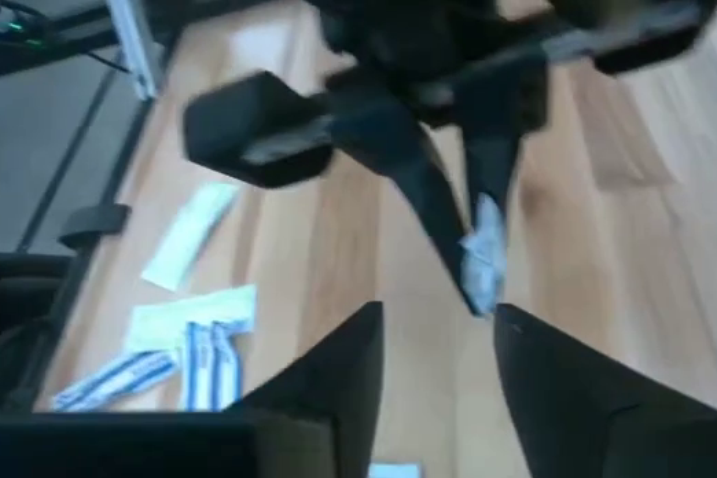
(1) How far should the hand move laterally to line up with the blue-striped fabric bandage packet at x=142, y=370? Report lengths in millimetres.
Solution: Left by 166 millimetres.
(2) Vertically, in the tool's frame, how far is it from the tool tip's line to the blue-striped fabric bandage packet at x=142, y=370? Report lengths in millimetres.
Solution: Down by 112 millimetres.
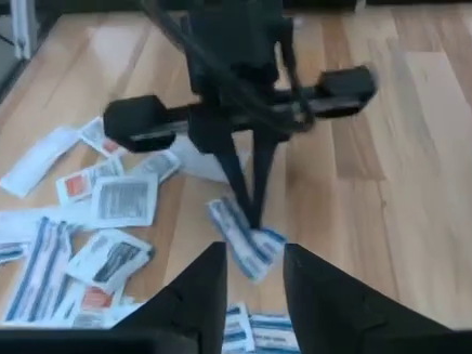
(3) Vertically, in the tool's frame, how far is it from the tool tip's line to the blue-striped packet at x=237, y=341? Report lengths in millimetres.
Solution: Down by 115 millimetres.
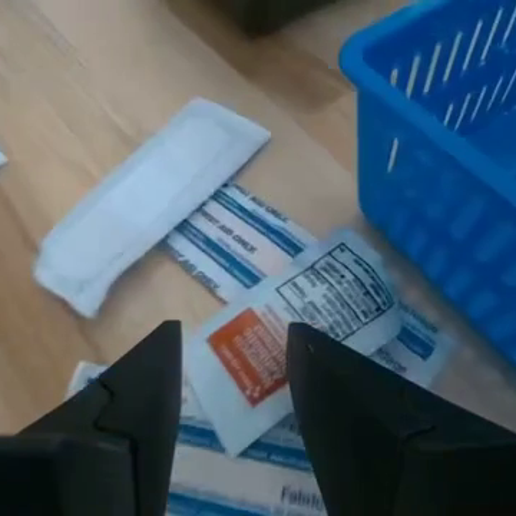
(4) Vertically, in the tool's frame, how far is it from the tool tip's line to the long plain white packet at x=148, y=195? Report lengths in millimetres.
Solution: Up by 21 millimetres.
